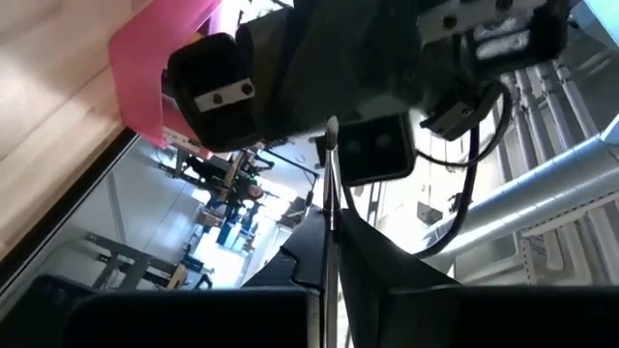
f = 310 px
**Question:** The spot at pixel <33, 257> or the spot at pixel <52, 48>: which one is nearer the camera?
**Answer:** the spot at pixel <52, 48>

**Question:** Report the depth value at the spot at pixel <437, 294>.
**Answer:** 4.0cm

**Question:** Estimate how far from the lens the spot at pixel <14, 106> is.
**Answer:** 27.2cm

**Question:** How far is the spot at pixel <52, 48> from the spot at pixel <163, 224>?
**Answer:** 436.1cm

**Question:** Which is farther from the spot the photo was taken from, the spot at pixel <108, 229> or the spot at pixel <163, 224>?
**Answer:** the spot at pixel <163, 224>

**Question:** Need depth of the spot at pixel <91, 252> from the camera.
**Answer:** 276.5cm

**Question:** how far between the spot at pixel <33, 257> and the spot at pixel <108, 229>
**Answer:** 300.9cm

